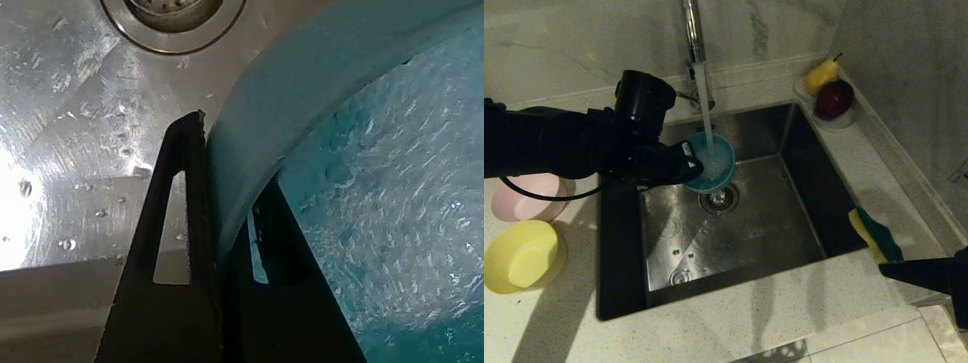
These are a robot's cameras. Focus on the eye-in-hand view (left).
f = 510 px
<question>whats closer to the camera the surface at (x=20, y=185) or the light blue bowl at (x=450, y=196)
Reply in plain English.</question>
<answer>Of the surface at (x=20, y=185) and the light blue bowl at (x=450, y=196), the camera is closer to the light blue bowl at (x=450, y=196).</answer>
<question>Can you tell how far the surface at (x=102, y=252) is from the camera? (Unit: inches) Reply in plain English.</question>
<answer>Seen from the camera, the surface at (x=102, y=252) lies at a depth of 15.3 inches.</answer>
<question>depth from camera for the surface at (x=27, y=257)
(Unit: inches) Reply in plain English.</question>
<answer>Measured from the camera, the surface at (x=27, y=257) is 14.4 inches away.</answer>
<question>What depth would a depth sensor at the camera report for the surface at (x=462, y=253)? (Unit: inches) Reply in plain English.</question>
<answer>The image puts the surface at (x=462, y=253) at a depth of 7.1 inches.</answer>
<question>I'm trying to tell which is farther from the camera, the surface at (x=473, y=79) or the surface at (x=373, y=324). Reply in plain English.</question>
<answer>Depth comparison of the surface at (x=473, y=79) and the surface at (x=373, y=324): the farther is the surface at (x=373, y=324).</answer>
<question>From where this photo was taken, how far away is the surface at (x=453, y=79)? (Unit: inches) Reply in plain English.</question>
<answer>From the viewpoint of this photo, the surface at (x=453, y=79) is 6.1 inches away.</answer>
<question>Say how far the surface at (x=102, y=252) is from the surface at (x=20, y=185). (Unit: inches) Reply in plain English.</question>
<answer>Straight-line distance, the surface at (x=102, y=252) to the surface at (x=20, y=185): 3.3 inches.</answer>
